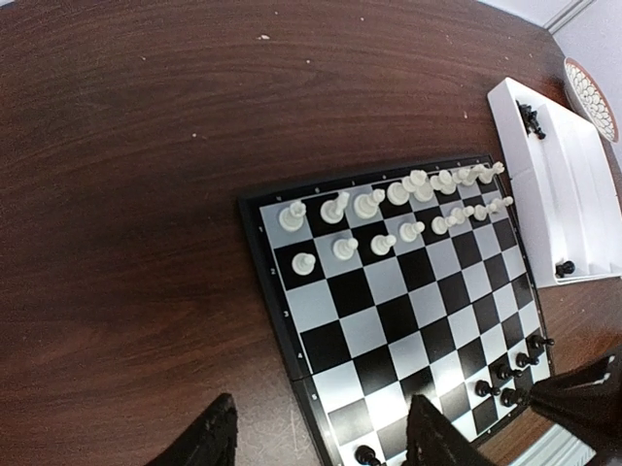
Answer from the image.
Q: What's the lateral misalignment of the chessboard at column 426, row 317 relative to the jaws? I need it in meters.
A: 0.086 m to the right.
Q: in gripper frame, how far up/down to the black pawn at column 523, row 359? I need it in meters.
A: 0.136 m down.
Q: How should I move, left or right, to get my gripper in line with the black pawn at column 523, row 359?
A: Right.
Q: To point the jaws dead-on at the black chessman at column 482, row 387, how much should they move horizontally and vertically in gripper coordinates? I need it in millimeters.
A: 146 mm to the right and 139 mm down.
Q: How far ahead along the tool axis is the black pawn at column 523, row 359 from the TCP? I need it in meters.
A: 0.141 m.
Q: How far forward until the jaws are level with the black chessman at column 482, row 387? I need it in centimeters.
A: 11.6 cm.
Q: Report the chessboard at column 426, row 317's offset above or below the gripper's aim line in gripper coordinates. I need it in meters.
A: 0.077 m down.
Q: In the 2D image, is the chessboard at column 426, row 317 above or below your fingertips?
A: Above.
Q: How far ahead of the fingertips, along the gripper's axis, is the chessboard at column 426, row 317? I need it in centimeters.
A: 14.7 cm.
